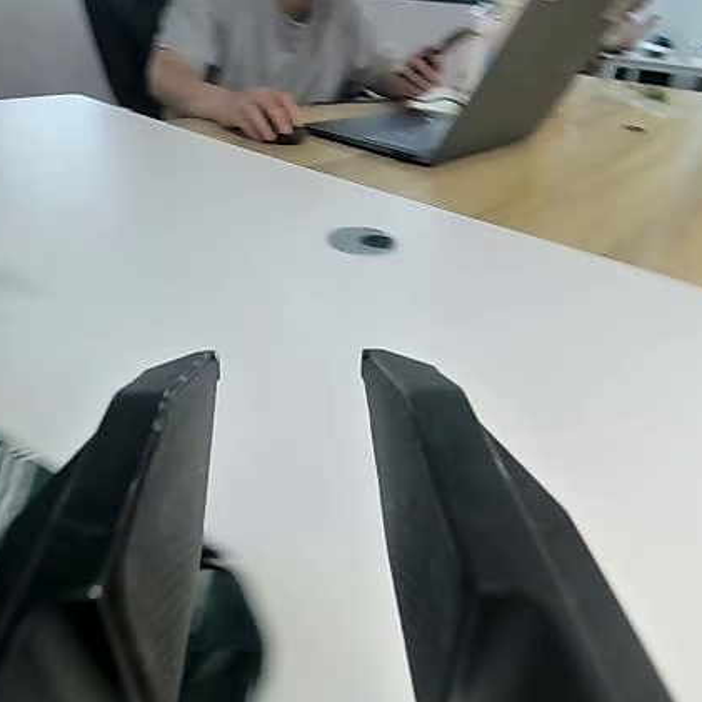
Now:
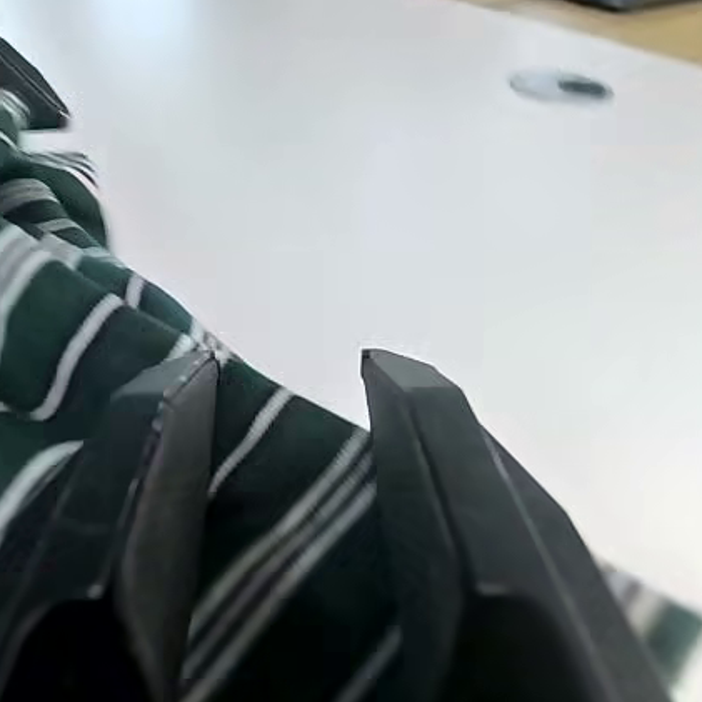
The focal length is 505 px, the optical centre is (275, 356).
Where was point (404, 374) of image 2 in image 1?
on the gripper
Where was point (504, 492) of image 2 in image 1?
on the gripper
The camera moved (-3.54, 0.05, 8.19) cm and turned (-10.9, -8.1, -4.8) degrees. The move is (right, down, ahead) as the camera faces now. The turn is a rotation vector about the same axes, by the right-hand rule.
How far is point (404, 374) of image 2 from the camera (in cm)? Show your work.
In image 1: it moves with the camera, so can't triangulate
Depth ≈ 8.0 cm
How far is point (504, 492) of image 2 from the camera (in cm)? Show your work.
In image 1: it moves with the camera, so can't triangulate
Depth ≈ 6.2 cm
